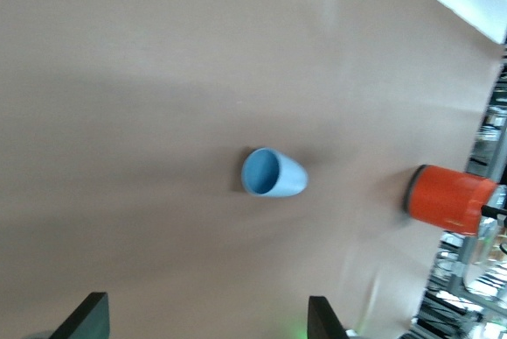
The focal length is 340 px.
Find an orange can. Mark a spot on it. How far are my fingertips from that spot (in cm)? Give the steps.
Where the fingertips would meet: at (208, 314), depth ≈ 16.4 cm
Orange can: at (446, 199), depth ≈ 96.0 cm
Forward = object depth - fingertip depth = 96.0 - 16.4 = 79.6 cm
Right of the fingertips ≈ 62.8 cm
Down from the fingertips ≈ -2.4 cm
Straight-line distance = √(forward² + right² + down²) = √(79.6² + 62.8² + (-2.4)²) = 101.4 cm
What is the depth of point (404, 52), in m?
0.809
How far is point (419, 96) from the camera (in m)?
0.927
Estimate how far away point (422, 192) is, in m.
1.013
